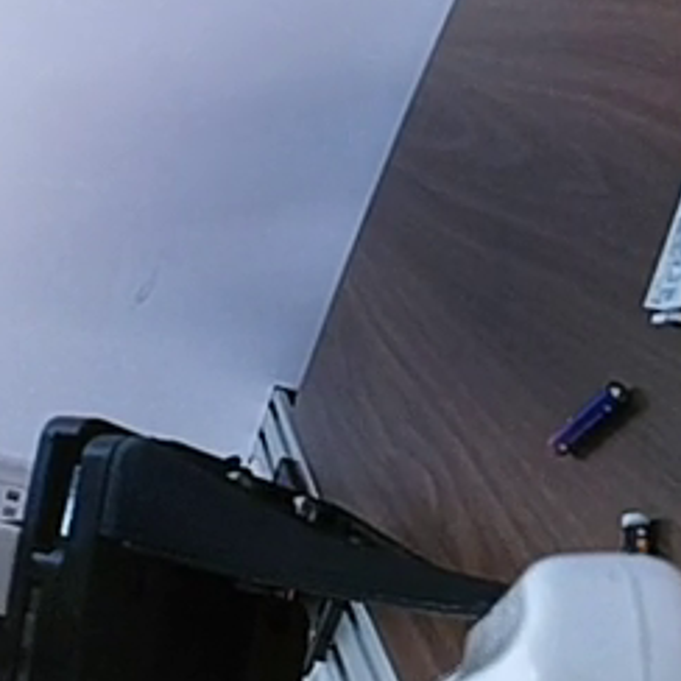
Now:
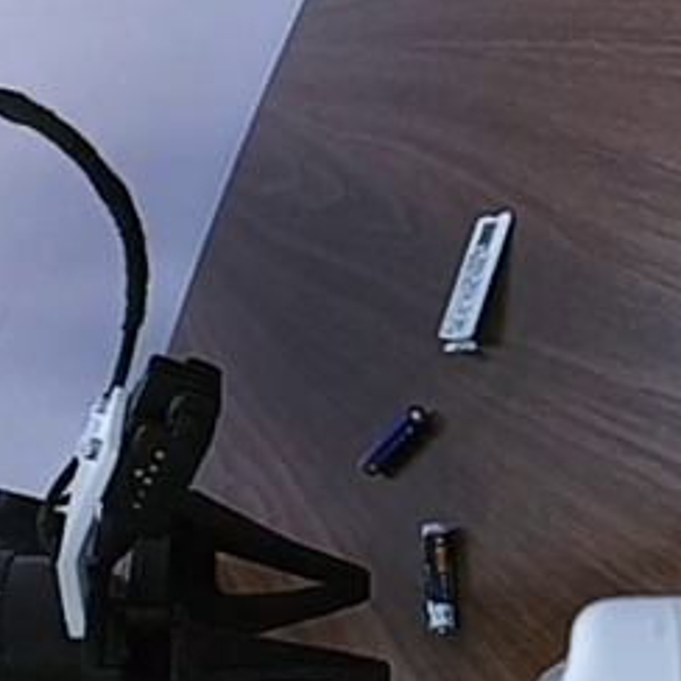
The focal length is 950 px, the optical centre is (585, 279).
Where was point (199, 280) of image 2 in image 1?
[363, 242]
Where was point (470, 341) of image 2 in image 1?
[680, 312]
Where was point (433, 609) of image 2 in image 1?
hidden
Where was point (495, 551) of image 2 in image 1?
out of view
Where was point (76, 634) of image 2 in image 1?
moved
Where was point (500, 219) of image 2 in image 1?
out of view
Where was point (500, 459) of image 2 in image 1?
out of view
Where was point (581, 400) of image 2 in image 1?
out of view
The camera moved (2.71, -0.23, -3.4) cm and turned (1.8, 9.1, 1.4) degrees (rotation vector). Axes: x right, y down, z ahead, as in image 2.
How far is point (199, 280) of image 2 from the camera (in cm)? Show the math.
Same point in image 1: (363, 242)
Lens distortion: too large to triangulate
Depth: about 71.6 cm
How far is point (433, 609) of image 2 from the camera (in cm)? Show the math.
Same point in image 1: hidden, so can't triangulate
Depth: about 33.9 cm
